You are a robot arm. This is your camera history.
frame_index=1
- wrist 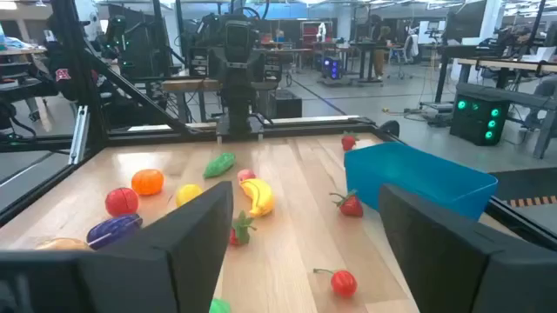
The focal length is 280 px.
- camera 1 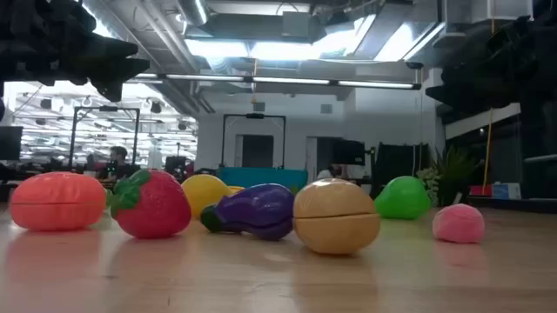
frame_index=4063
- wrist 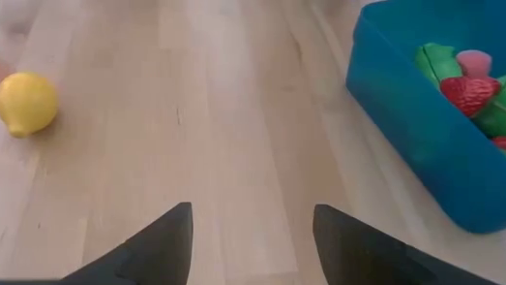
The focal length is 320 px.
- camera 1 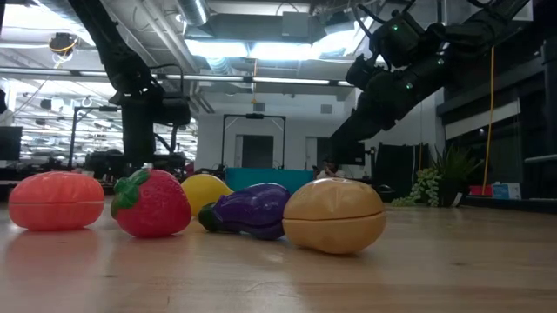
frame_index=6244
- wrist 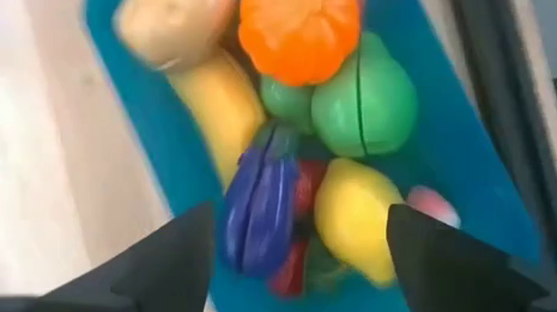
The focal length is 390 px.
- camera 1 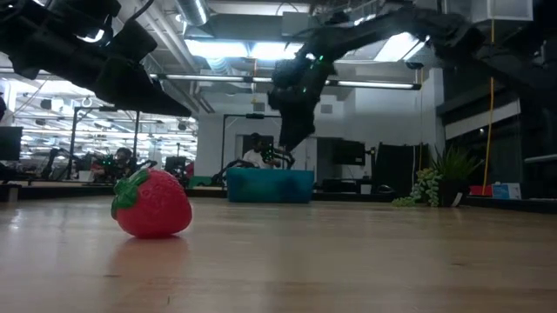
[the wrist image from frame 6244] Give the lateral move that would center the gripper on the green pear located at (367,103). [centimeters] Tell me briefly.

Should be 3.4 cm to the right.

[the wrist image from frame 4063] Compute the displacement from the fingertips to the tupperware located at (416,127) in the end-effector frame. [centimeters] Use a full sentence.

That's 13.0 cm to the right, 0.7 cm up and 12.6 cm forward.

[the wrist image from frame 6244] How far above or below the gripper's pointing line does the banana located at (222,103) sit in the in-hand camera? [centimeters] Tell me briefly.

1.8 cm up.

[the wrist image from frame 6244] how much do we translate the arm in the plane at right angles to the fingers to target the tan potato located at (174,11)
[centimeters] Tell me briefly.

Roughly 4.7 cm to the left and 5.9 cm up.

